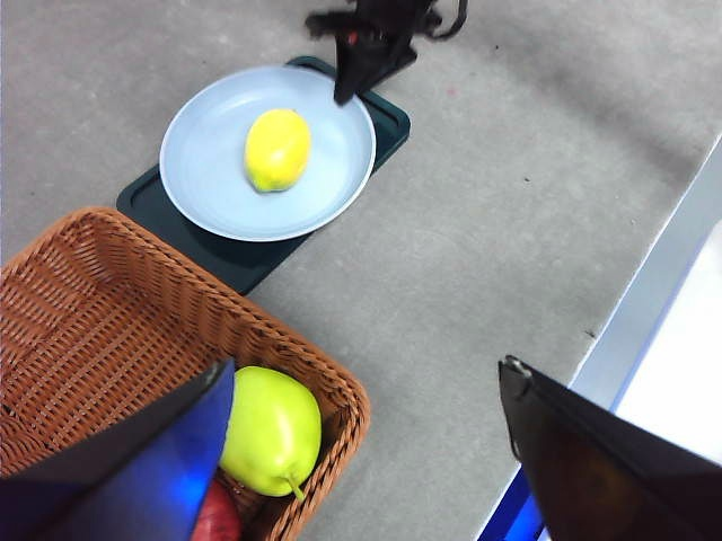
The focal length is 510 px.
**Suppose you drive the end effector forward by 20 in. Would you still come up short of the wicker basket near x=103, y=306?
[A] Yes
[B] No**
[B]

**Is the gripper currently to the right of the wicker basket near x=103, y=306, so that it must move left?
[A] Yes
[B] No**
[A]

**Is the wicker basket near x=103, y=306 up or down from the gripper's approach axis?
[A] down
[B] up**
[A]

